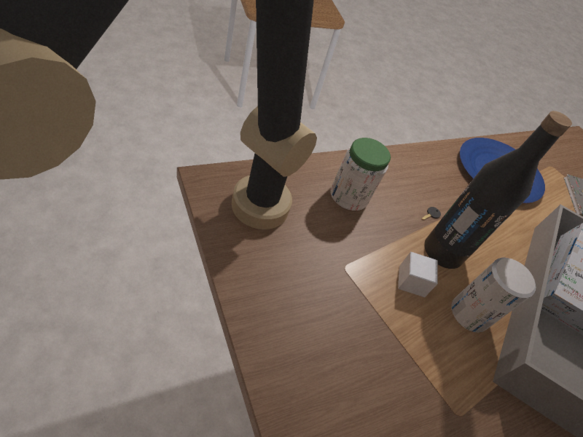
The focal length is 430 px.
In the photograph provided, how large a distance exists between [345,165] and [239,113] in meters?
1.427

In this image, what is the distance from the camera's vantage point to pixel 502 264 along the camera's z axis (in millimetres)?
616

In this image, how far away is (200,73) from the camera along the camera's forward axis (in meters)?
2.179

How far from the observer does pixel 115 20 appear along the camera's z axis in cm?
230.2

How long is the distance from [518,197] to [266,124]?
0.369 m

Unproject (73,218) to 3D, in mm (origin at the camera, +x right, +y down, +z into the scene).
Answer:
(-752, 1, 1492)

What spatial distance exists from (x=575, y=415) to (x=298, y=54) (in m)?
0.596

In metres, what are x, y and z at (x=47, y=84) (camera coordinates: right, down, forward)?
(-0.127, -0.070, 0.224)

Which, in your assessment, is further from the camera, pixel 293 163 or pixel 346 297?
pixel 346 297

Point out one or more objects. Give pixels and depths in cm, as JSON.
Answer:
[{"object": "block", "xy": [417, 274], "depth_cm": 66.7}, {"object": "can", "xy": [493, 294], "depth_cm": 60.9}, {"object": "key", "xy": [432, 213], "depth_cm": 82.7}, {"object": "bottle", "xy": [492, 196], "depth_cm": 62.2}]

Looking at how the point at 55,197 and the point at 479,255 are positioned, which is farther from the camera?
the point at 55,197

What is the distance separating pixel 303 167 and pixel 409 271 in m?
0.287

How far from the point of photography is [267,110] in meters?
0.537

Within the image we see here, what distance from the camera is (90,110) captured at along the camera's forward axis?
25.5 centimetres

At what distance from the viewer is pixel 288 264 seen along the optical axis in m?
0.682

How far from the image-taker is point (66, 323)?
1268mm

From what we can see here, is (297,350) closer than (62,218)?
Yes

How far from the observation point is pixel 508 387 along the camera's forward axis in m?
0.624
